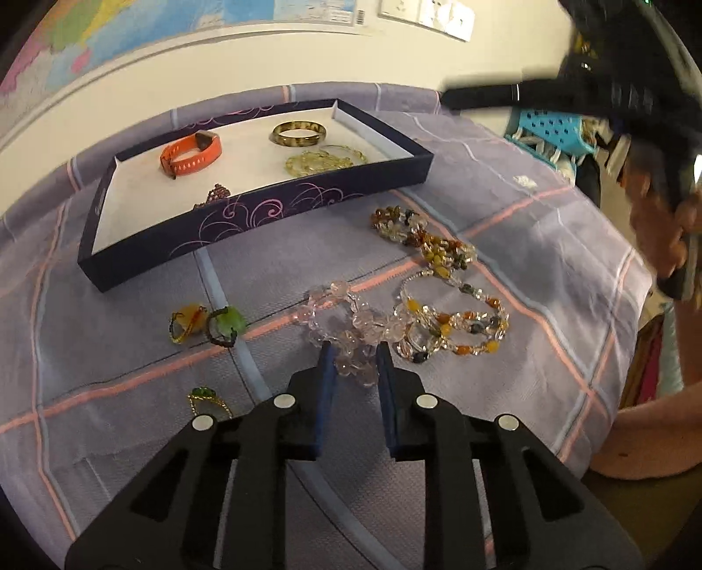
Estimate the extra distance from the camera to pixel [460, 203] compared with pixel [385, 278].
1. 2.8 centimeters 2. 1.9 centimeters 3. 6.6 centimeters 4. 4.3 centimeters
3
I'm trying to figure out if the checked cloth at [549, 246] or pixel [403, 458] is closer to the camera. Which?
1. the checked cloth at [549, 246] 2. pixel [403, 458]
2
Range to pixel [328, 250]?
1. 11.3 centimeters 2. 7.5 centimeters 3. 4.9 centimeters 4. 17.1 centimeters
4
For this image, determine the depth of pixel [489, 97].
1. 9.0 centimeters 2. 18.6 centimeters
1
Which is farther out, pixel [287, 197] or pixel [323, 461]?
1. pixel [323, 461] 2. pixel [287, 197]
2
